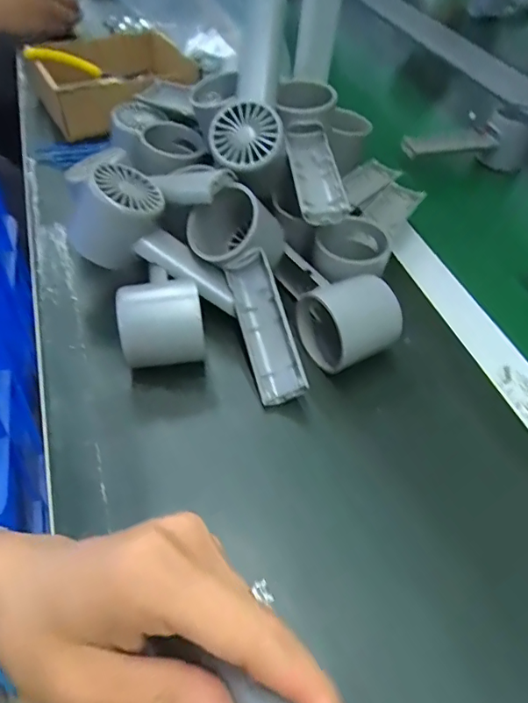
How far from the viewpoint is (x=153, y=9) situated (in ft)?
1.978

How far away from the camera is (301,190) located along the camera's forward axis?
35.8 centimetres

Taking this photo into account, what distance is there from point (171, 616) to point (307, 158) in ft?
1.135

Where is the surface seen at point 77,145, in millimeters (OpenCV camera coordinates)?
(-189, -210, 512)

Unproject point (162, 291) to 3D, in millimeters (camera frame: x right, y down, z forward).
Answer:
(-64, -38, 320)

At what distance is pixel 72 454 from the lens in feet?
1.030

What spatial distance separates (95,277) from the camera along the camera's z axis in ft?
1.333

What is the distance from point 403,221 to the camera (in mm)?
436

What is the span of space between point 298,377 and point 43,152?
355 millimetres

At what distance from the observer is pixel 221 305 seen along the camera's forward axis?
0.362 m

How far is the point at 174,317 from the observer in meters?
0.328

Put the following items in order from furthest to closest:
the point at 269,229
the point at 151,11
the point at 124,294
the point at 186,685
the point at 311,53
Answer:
the point at 151,11
the point at 311,53
the point at 269,229
the point at 124,294
the point at 186,685

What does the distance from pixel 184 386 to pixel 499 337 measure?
23.5 cm

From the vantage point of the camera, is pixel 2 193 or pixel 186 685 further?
pixel 2 193

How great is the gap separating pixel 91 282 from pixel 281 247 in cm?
15.5

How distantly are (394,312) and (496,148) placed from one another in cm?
33.3

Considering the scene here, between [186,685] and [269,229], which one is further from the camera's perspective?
[269,229]

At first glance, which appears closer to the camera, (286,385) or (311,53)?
(286,385)

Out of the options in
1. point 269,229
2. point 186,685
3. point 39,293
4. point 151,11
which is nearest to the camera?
point 186,685

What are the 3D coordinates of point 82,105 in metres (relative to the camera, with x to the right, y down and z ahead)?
(-0.187, -0.253, 0.518)

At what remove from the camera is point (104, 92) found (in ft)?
1.691

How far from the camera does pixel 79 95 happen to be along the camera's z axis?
0.497 metres

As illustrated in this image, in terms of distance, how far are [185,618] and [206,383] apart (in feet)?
0.699
